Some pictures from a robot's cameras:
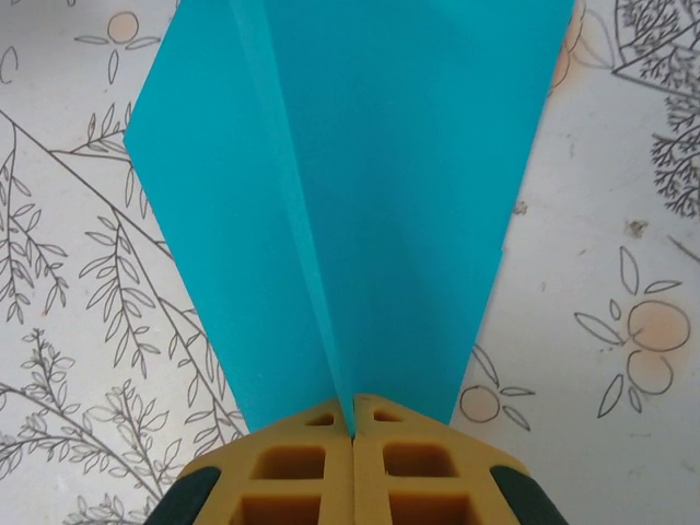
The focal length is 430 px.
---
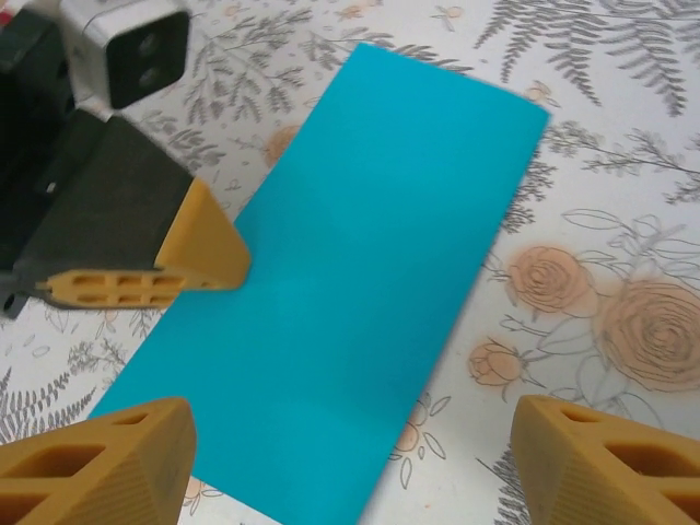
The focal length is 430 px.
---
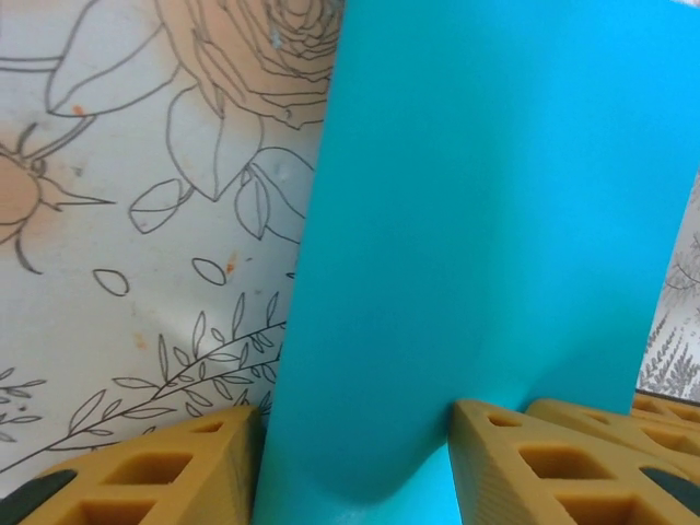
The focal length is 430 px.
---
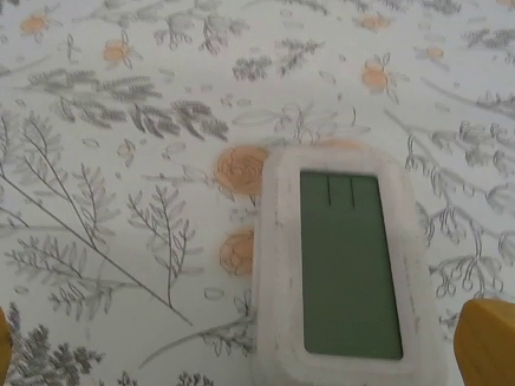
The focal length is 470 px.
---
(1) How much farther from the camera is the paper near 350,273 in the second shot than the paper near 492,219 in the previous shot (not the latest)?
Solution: 10.2 centimeters.
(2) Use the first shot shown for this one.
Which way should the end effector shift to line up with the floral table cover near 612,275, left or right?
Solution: Right.
